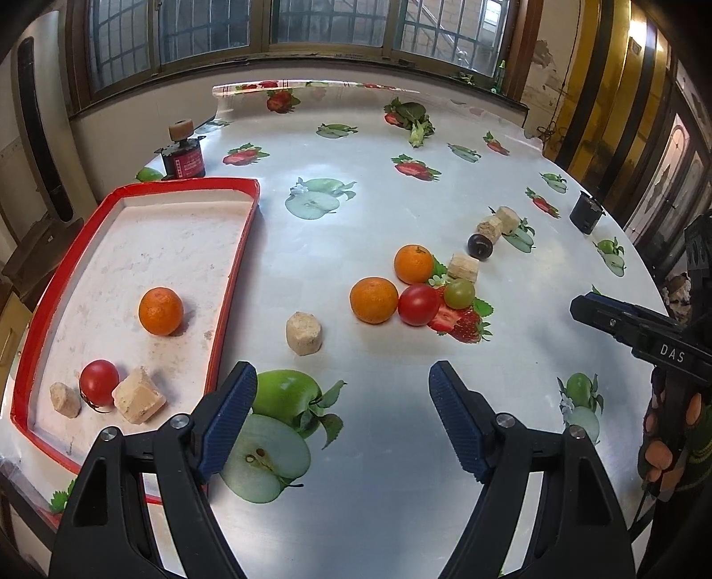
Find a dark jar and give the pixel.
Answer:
(183, 153)

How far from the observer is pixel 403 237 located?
275 mm

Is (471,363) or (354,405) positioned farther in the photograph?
(471,363)

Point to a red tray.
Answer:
(236, 249)

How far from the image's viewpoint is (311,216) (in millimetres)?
283

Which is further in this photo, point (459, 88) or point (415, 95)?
point (459, 88)

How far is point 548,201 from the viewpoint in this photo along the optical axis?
1.338 ft

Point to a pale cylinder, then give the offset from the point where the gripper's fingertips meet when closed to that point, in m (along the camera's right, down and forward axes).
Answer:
[304,333], offset (-0.024, -0.008, 0.045)

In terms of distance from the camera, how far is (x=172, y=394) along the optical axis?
15.2cm

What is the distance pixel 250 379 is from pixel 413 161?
419 millimetres

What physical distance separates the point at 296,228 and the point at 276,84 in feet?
1.282

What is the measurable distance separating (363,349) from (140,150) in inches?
72.84

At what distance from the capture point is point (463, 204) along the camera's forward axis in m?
0.334

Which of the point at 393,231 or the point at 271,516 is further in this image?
the point at 393,231

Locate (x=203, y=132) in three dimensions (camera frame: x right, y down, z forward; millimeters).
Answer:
(-278, -319, 432)

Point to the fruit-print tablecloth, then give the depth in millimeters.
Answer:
(382,186), 336 millimeters

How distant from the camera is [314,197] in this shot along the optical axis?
307 millimetres

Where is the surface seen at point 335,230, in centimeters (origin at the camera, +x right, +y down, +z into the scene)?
(-0.7, -6.3, 27.3)

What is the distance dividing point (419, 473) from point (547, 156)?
171.3 centimetres

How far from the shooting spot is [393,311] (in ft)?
0.643

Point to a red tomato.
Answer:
[99,382]

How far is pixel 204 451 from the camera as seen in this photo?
0.060 meters
